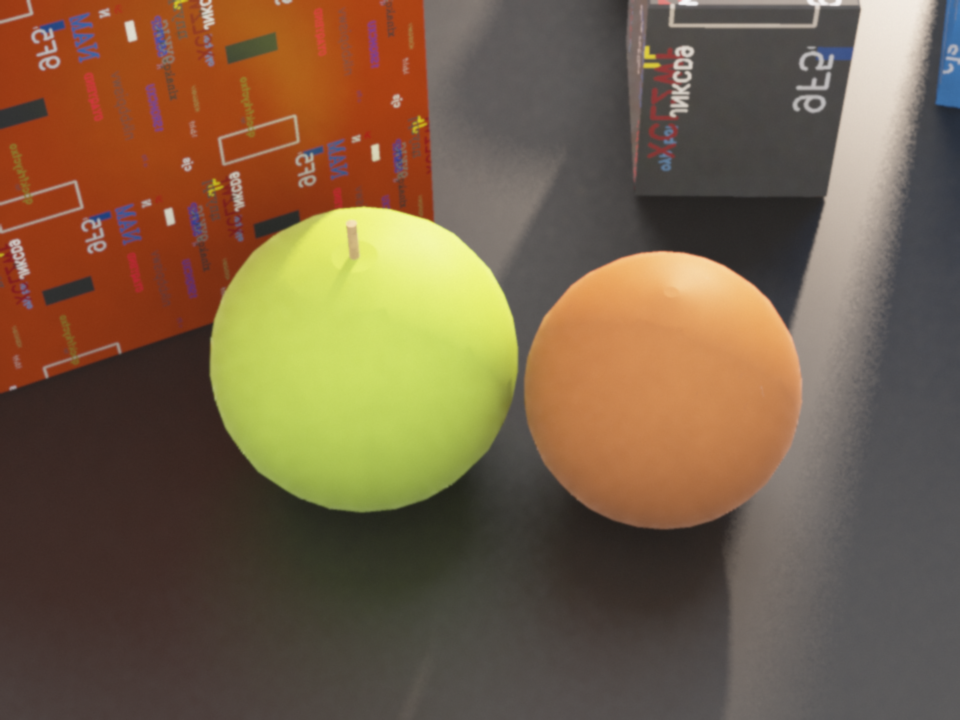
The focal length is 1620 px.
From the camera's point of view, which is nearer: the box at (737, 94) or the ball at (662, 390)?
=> It's the ball.
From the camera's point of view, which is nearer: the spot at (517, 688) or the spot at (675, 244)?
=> It's the spot at (517, 688).
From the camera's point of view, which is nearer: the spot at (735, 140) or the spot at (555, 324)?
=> It's the spot at (555, 324).
